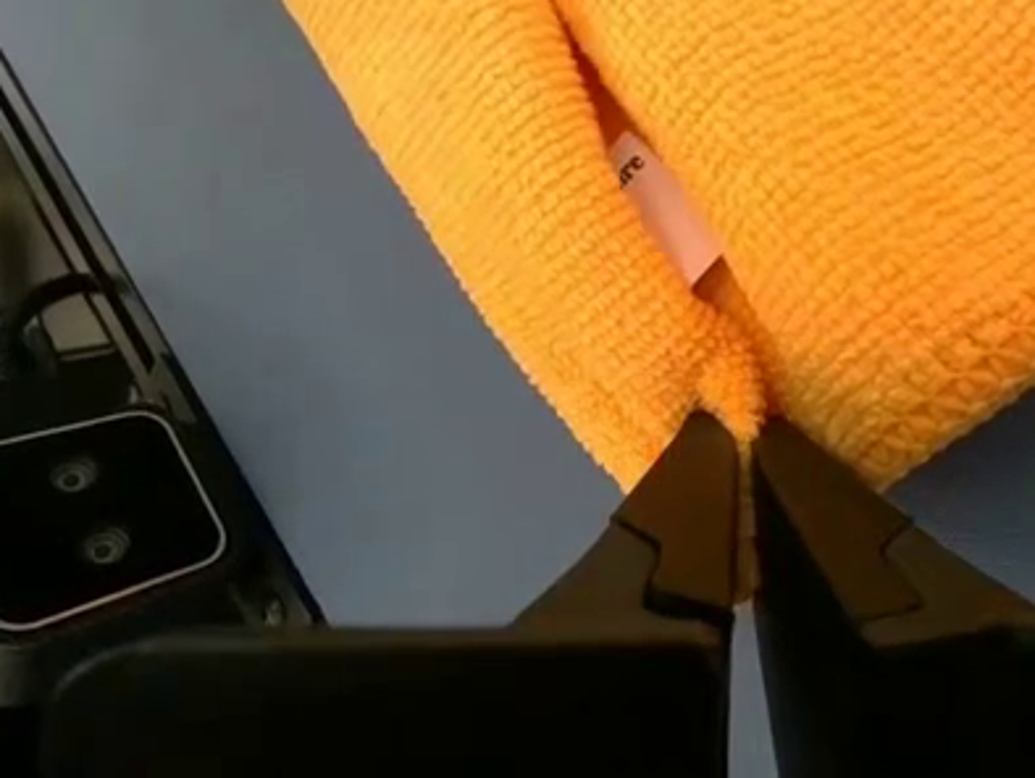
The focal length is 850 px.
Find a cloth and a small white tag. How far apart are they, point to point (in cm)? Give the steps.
Cloth: at (989, 59), depth: about 9.3 cm
Small white tag: at (650, 185), depth: about 11.2 cm
Gap across the image: about 3.9 cm
Depth gap = 11.2 - 9.3 = 1.9 cm
Total distance = sqrt(gap across the image^2 + depth gap^2) = sqrt(3.9^2 + 1.9^2) = 4.3 cm
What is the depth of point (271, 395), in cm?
19.4
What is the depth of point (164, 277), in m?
0.22
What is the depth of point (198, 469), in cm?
20.1
